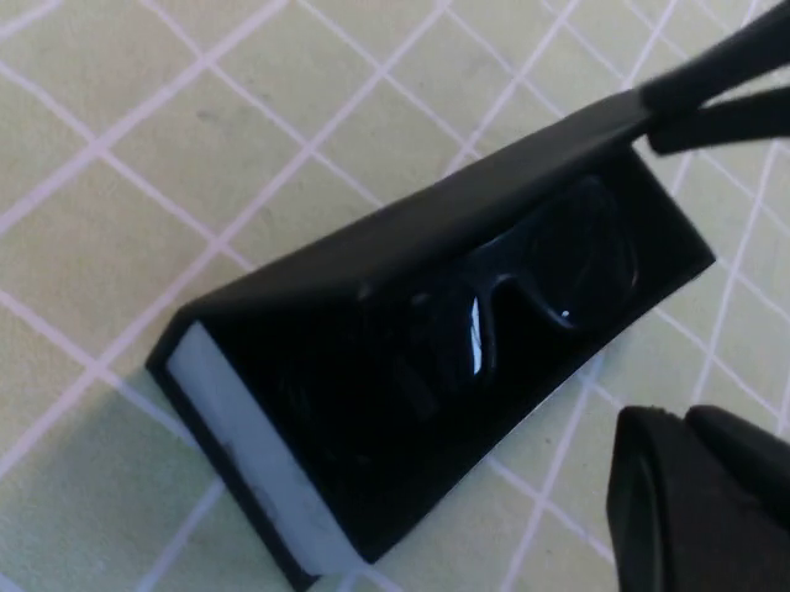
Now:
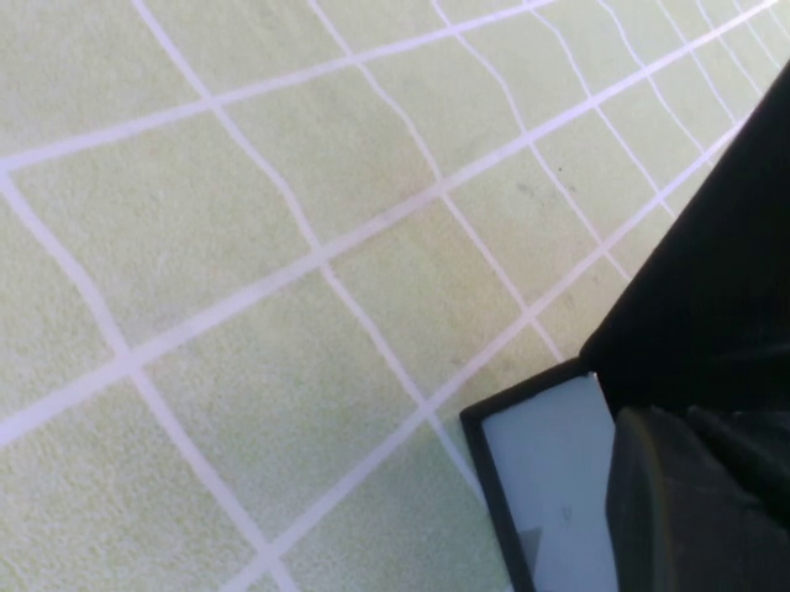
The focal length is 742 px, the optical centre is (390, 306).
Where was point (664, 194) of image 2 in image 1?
[389, 65]
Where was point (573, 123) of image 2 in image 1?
[266, 23]
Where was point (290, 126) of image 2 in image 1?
out of view
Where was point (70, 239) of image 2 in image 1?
out of view
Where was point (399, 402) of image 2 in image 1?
[66, 373]
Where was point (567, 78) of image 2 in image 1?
out of view
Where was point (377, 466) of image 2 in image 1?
[47, 436]
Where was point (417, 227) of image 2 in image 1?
[73, 197]
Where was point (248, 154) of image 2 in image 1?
out of view
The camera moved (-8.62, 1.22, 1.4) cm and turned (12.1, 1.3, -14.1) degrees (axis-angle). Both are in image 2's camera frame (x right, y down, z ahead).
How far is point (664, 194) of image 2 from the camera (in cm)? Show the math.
In image 1: (389, 65)
Lens distortion: small
With the camera's turn undone = (389, 65) rotated by (-12.1, -1.3, 14.1) degrees = (410, 233)
Shift in x = 410 - 664 = -254 px
Pixels from centre = 410 - 390 = 20 px
Depth = (focal length * move right - pixels from centre * move ahead) / shift = (742 * (-8.62) - 20 * 1.4) / (-254) = (-6396.04 - 28) / (-254) = -6424.04 / (-254) = 25.3 cm
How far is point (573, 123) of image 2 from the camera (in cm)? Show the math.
In image 1: (266, 23)
Lens distortion: small
With the camera's turn undone = (266, 23) rotated by (-12.1, -1.3, 14.1) degrees = (307, 167)
Shift in x = 307 - 573 = -266 px
Pixels from centre = 307 - 390 = -83 px
Depth = (focal length * move right - pixels from centre * move ahead) / shift = (742 * (-8.62) - (-83) * 1.4) / (-266) = (-6396.04 - (-116.2)) / (-266) = -6279.84 / (-266) = 23.6 cm
